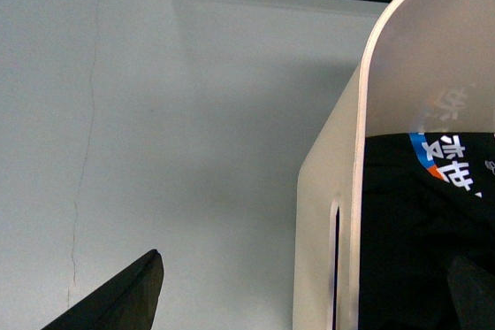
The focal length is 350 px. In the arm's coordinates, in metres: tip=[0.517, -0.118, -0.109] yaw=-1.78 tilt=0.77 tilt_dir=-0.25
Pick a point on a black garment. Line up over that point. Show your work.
Black garment: pixel (488, 216)
Spot straight below the gripper: (266, 279)
Offset right in the picture: about 0.188 m
Offset up in the picture: about 0.054 m
Picture right, in the arm's axes = (cos(yaw), sin(yaw)) = (cos(-1.78), sin(-1.78)) = (-0.208, -0.978)
Picture up, in the arm's axes = (-sin(yaw), cos(yaw)) = (0.978, -0.208)
Move = offset right * picture right + offset up * picture up = 0.188 * (-0.208, -0.978) + 0.054 * (0.978, -0.208) = (0.014, -0.195) m
Goal = tip + move = (0.517, -0.118) + (0.014, -0.195) = (0.531, -0.313) m
Distance to move = sqrt(0.014^2 + (-0.195)^2) = 0.196 m
Already lined up (within 0.02 m)? 0.196 >= 0.02, so no
